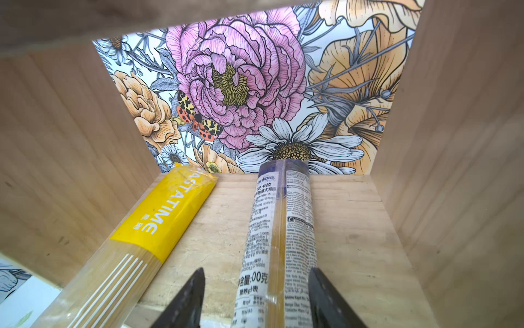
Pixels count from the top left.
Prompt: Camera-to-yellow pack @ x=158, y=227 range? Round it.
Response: 22 centimetres

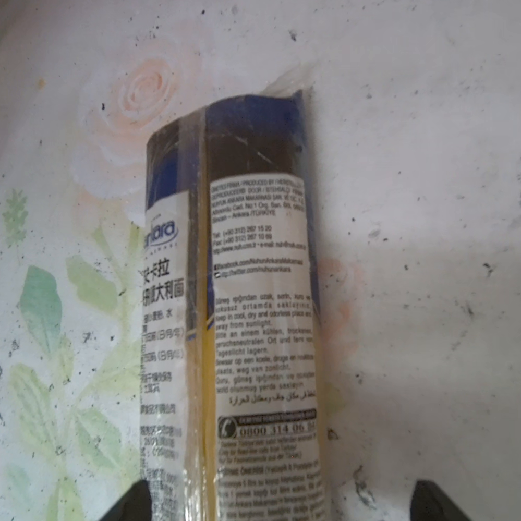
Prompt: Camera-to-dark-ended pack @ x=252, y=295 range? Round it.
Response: 13 centimetres

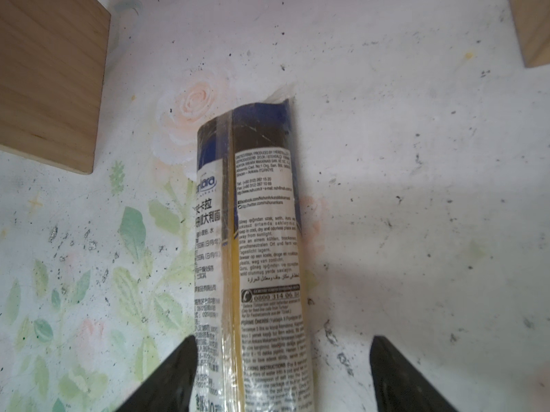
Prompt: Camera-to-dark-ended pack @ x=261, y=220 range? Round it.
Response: 14 centimetres

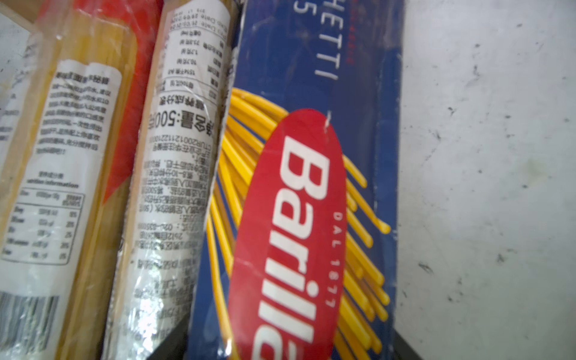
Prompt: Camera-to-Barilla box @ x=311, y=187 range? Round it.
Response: 6 centimetres

